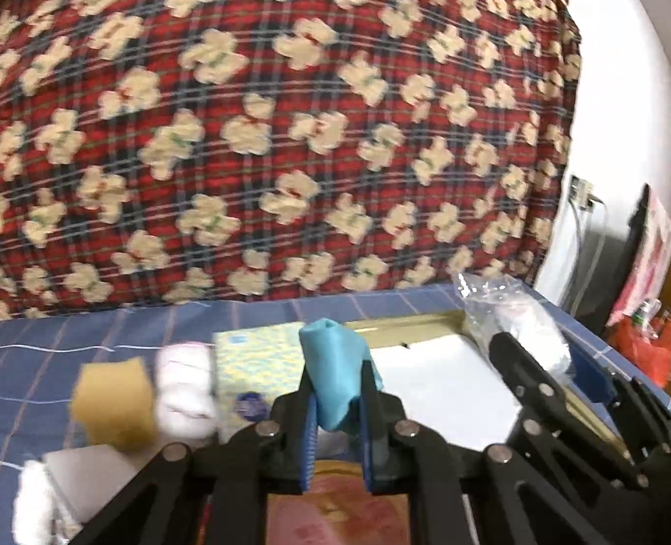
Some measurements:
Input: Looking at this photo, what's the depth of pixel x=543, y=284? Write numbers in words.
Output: Seven hundred twenty-one millimetres.
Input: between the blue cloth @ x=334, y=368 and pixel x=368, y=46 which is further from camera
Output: Pixel x=368, y=46.
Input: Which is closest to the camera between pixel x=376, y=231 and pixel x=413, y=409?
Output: Pixel x=413, y=409.
